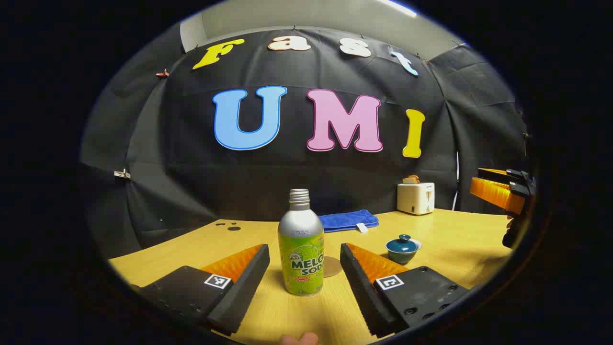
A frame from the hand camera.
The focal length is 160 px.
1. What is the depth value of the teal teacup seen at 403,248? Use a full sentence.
From the viewpoint of this photo, the teal teacup seen at 403,248 is 8.6 in away.
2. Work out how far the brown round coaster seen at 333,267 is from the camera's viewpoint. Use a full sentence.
The image puts the brown round coaster seen at 333,267 at a depth of 10.0 in.
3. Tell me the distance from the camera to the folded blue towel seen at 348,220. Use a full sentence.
The scene depth at the folded blue towel seen at 348,220 is 22.3 in.
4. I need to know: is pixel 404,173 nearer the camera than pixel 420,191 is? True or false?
false
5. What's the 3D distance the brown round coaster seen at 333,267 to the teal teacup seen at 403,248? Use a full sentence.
The direct distance between the brown round coaster seen at 333,267 and the teal teacup seen at 403,248 works out to 5.7 in.
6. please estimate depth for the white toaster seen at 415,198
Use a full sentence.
From the lens, the white toaster seen at 415,198 is about 23.2 in away.
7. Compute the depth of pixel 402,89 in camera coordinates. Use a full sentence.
The estimated depth of pixel 402,89 from the camera is 25.3 in.
